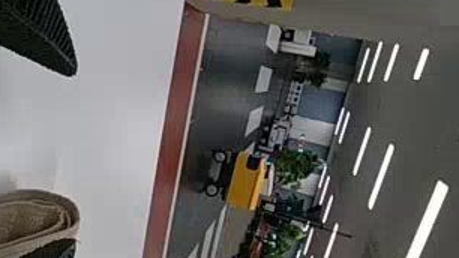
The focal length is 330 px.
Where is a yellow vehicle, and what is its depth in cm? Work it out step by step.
Pixel: (239, 168)
Edges: (230, 203), (243, 152)
Size in pixels = √((243 − 230)² + (203 − 152)²) = 53 px
Actual size ≈ 72.2 cm
Distance from the camera = focal length × actual size / size in pixels = 330 × 72.2 / 53 = 449.5 cm
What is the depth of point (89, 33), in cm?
32.6
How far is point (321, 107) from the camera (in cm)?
1412.6
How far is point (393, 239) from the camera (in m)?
4.650
